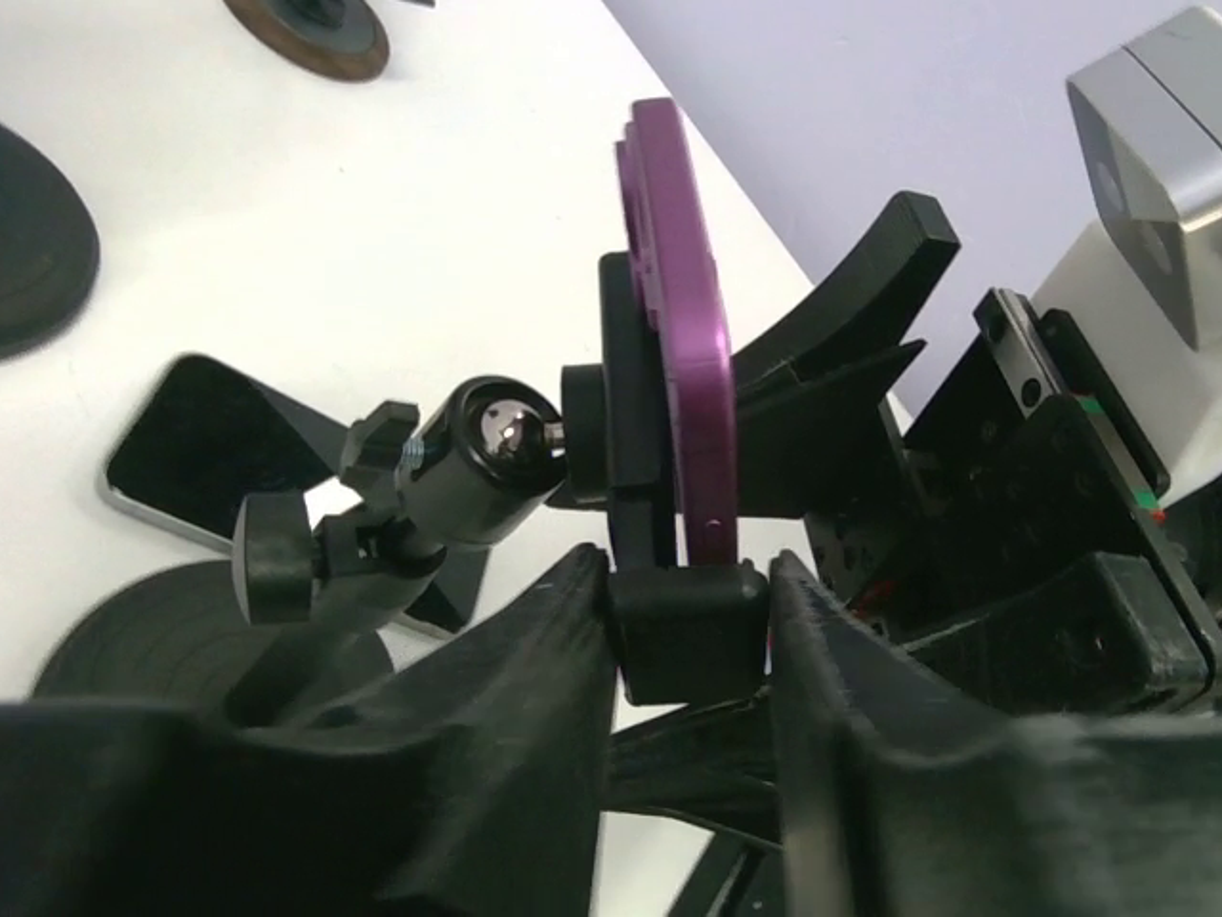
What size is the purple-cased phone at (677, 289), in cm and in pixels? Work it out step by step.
Actual size ≈ 7.2 cm
Opposite edges: (642, 102), (730, 562)
Size in the image = √((730 − 642)² + (562 − 102)²) = 468 px
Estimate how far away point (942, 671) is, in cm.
15.1
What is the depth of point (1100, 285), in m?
0.17
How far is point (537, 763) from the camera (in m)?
0.07
